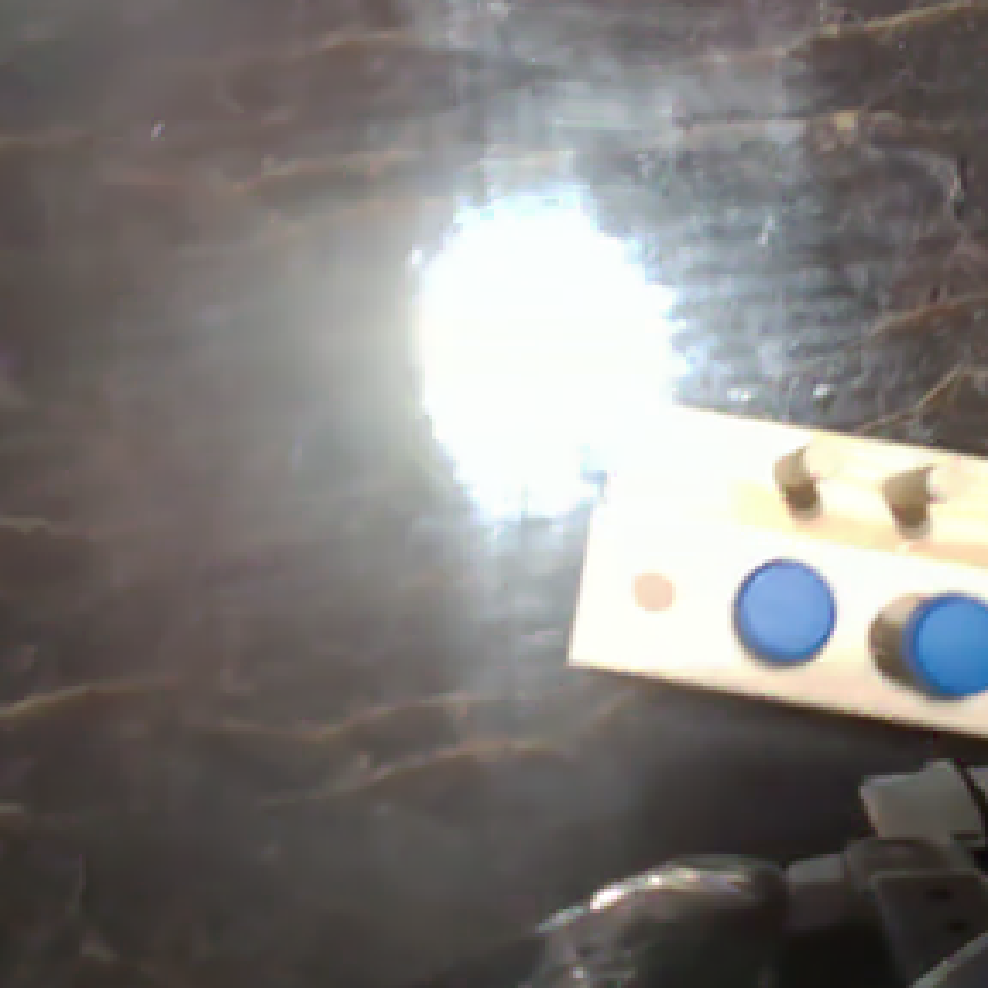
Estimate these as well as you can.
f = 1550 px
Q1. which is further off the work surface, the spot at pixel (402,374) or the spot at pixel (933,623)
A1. The spot at pixel (933,623) is higher.

